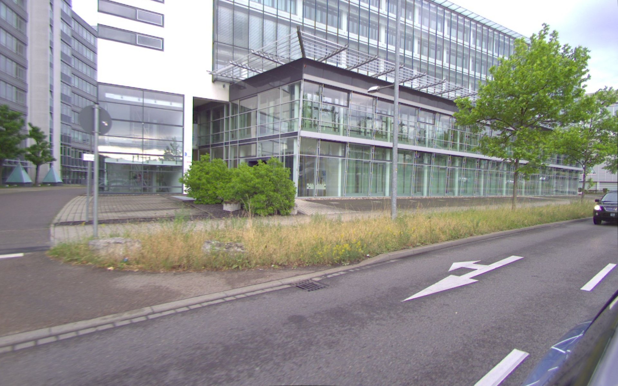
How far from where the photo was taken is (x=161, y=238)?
6036 mm

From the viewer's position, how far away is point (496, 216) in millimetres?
12562

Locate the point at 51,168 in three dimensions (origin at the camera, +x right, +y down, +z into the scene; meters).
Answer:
(-38.03, -3.02, 48.06)

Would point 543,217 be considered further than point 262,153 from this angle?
No

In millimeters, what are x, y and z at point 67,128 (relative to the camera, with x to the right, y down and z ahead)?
(-42672, -10450, 57308)

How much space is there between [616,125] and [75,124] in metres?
79.1

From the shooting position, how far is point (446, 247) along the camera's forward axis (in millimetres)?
8731

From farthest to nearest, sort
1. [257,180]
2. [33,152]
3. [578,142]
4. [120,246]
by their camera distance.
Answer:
1. [33,152]
2. [578,142]
3. [257,180]
4. [120,246]

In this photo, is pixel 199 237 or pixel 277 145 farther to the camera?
pixel 277 145

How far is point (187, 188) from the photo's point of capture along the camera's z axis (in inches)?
685

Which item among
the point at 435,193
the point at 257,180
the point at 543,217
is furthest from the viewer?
the point at 435,193

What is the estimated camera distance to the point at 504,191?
38766 millimetres

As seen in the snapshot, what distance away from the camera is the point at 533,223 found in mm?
13666

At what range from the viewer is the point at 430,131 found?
29791 millimetres

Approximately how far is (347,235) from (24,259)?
6.38 meters

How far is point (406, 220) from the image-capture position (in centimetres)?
1105

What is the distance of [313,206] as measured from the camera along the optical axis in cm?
1761

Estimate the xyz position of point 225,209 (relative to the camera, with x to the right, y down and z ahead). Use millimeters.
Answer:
(-3499, 851, 14122)

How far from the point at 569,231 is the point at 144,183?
25079 mm

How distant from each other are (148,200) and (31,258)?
13.1m

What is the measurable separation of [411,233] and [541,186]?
43.8m

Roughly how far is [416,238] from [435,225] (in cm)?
158

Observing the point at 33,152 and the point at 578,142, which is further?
the point at 33,152
